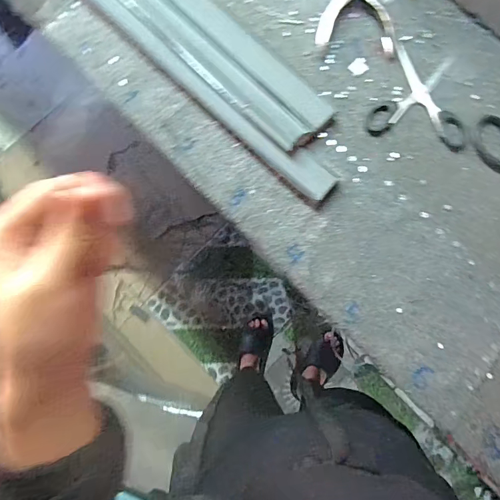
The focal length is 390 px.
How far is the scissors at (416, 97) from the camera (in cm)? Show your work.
Edge pixels: (365, 121), (466, 140)
True size parallel to the image plane ≈ 13.3 cm
Size in the image = sqrt((466 - 365)^2 + (140 - 121)^2) = 103 px
Distance = focal length * true size / size in the image = 390 * 13.3 / 103 = 50.4 cm
